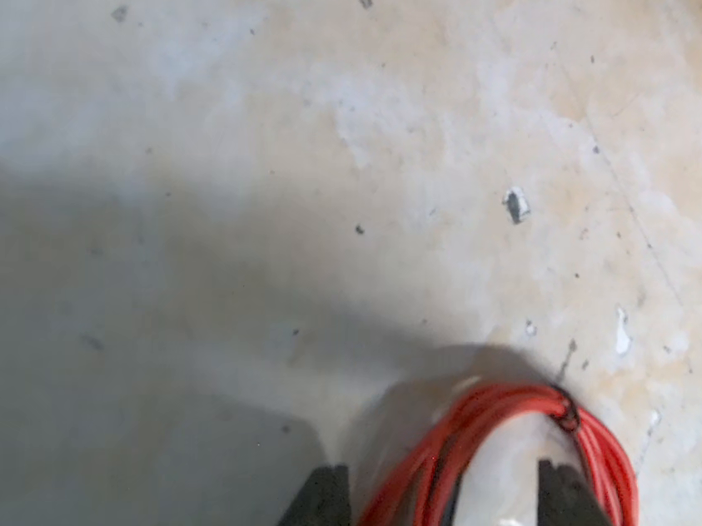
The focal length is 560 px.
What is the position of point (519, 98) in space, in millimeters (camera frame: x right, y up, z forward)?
(38, 35, 119)

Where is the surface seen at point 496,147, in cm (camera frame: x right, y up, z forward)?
(3.2, 2.4, 11.7)

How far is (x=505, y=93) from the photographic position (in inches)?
4.66

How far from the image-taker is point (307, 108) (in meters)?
0.108

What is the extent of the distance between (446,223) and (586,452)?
5.4cm

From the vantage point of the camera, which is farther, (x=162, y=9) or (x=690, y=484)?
(x=690, y=484)

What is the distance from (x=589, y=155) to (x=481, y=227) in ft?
0.112

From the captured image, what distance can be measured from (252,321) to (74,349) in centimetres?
2.6

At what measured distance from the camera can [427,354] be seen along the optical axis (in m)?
0.111

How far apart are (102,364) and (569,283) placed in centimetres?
9.0

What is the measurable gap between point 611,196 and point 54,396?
0.373 ft

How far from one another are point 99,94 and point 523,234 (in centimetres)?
8.4

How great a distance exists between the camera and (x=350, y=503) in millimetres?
106

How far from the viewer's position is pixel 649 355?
12.5 cm

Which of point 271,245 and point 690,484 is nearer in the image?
point 271,245

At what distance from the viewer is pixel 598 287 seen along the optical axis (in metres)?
0.122

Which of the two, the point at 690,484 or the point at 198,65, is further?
the point at 690,484

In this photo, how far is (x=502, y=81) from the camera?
11.8 centimetres

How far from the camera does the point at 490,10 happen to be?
0.118m

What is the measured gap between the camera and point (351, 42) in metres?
0.110

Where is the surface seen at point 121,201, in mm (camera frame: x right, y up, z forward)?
(-36, 10, 100)
